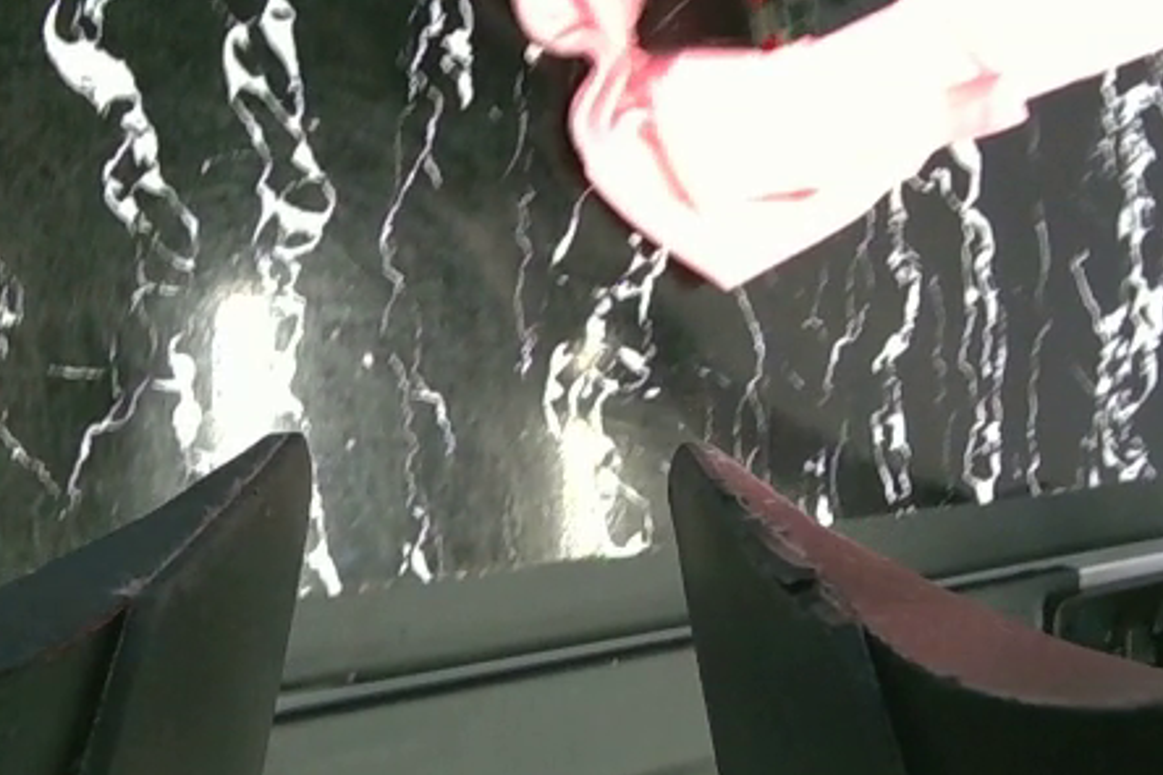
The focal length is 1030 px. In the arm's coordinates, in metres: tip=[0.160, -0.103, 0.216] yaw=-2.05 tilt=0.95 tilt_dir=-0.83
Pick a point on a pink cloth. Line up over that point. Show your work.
Pink cloth: pixel (737, 158)
Going straight down, the gripper lands at: (217, 390)
Offset right in the picture ~ 0.198 m
Offset up in the picture ~ 0.093 m
Picture right, in the arm's axes = (cos(yaw), sin(yaw)) = (cos(-2.05), sin(-2.05)) = (-0.461, -0.887)
Picture up, in the arm's axes = (-sin(yaw), cos(yaw)) = (0.887, -0.461)
Move = offset right * picture right + offset up * picture up = 0.198 * (-0.461, -0.887) + 0.093 * (0.887, -0.461) = (-0.009, -0.218) m
Target = tip + move = (0.160, -0.103) + (-0.009, -0.218) = (0.151, -0.321) m
Length of the move = sqrt((-0.009)**2 + (-0.218)**2) = 0.218 m
Lined up to begin with (within 0.02 m)? 0.218 >= 0.02, so no
